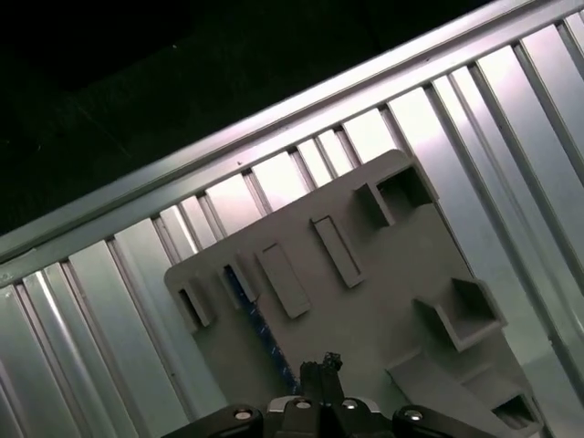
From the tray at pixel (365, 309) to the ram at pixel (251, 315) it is 3.4 inches.
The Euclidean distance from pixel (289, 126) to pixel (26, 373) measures 10.9 inches.
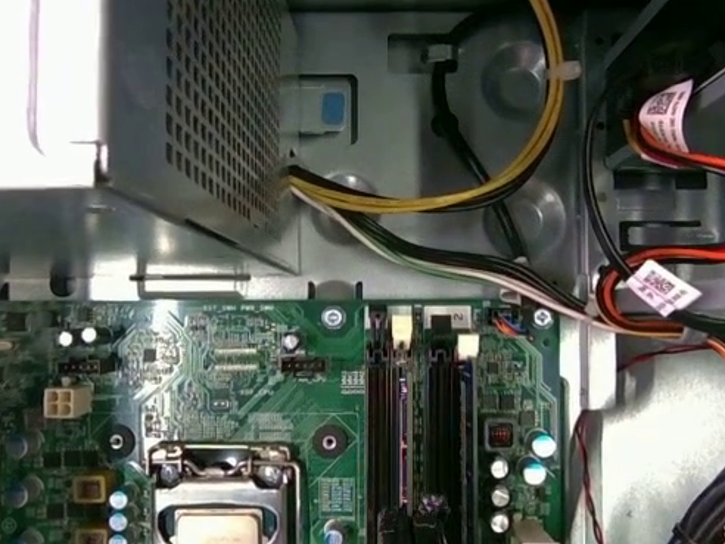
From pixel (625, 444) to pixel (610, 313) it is 2.5 inches.
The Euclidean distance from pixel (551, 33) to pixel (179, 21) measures 4.1 inches.
